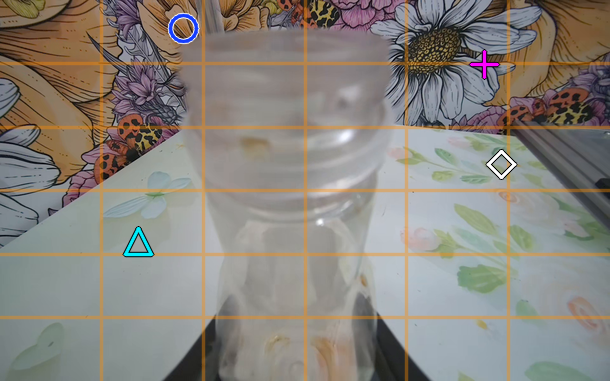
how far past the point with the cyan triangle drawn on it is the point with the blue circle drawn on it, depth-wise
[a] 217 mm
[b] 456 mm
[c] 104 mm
[a]
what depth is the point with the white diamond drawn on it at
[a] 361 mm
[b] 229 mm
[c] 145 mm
[a]
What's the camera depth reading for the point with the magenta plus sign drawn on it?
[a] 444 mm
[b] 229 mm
[a]
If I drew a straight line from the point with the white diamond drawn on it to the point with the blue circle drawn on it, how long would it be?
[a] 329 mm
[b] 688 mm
[b]
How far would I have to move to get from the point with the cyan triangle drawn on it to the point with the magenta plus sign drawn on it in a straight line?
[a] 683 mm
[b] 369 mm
[a]
